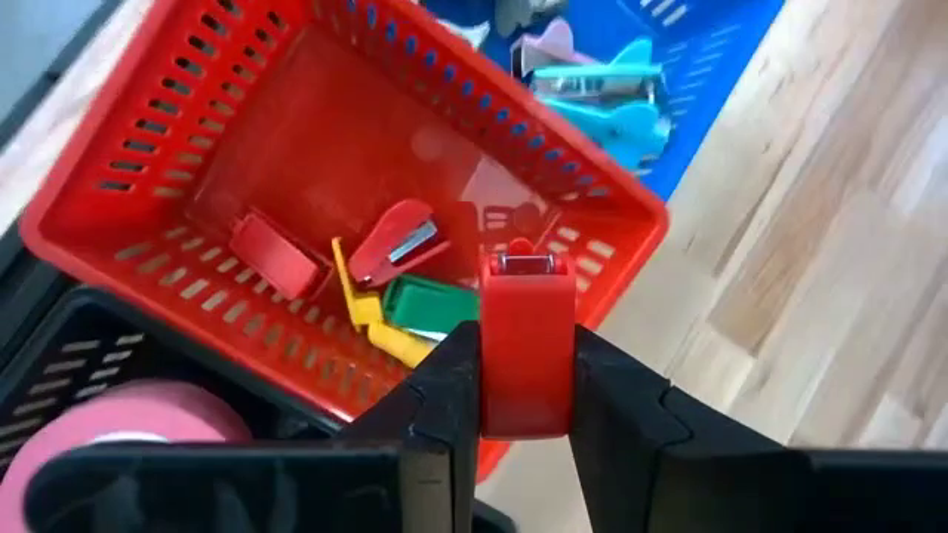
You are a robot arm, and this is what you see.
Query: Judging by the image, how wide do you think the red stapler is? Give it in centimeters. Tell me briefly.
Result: 1.7 centimetres or so.
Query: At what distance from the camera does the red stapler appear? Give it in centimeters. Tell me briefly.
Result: Around 8.8 centimetres.
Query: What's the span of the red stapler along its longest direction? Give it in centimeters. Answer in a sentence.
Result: I'd put the red stapler at 3.5 centimetres.
